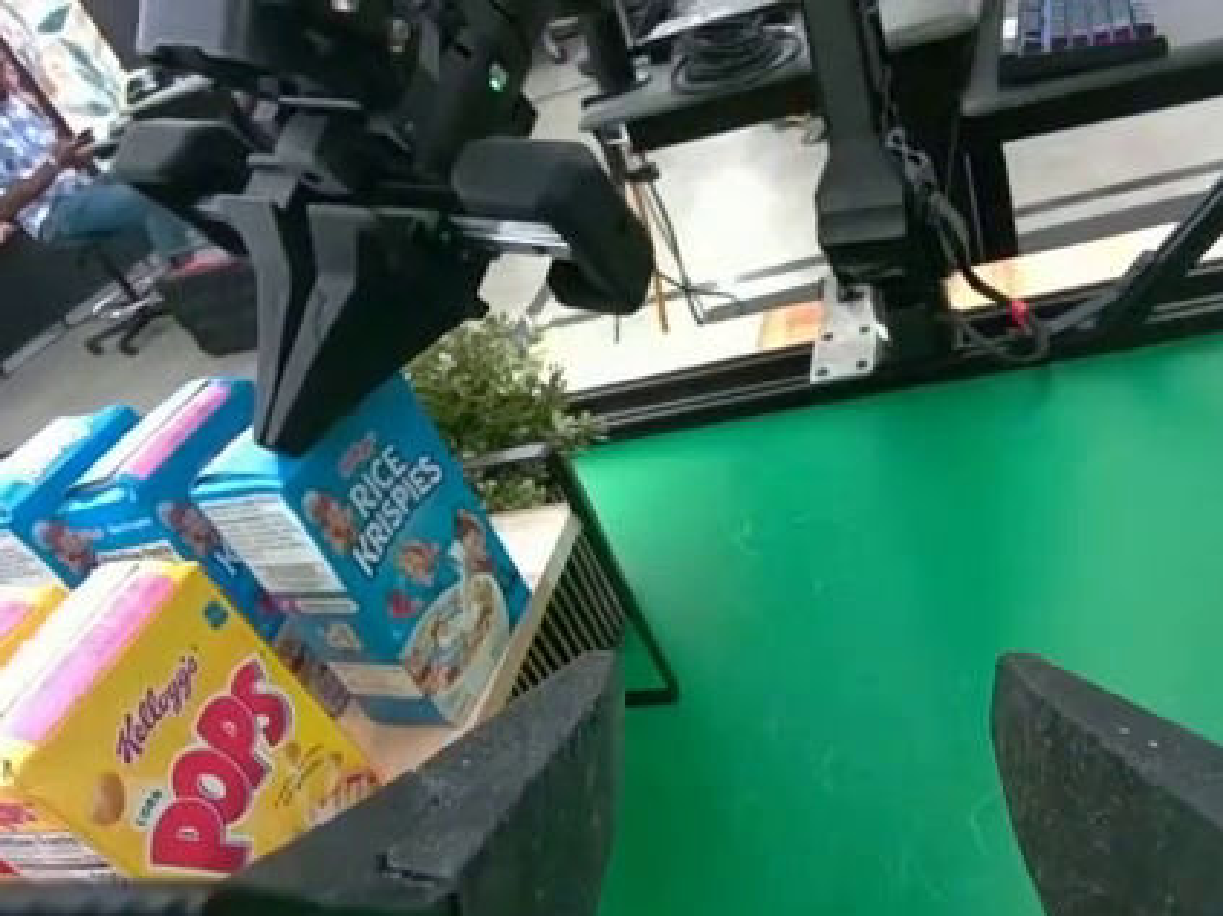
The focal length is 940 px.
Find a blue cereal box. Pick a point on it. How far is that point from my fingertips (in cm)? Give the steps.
Where the fingertips would meet: pixel (812, 693), depth ≈ 11.0 cm
Blue cereal box: pixel (354, 521), depth ≈ 30.4 cm
Forward = object depth − fingertip depth = 30.4 − 11.0 = 19.4 cm
Right of the fingertips ≈ -13.1 cm
Down from the fingertips ≈ -2.2 cm
Distance = √(forward² + right² + down²) = √(19.4² + (-13.1)² + (-2.2)²) = 23.5 cm
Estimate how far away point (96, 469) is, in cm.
32.4
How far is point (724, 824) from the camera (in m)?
0.461
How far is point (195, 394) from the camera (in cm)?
35.3
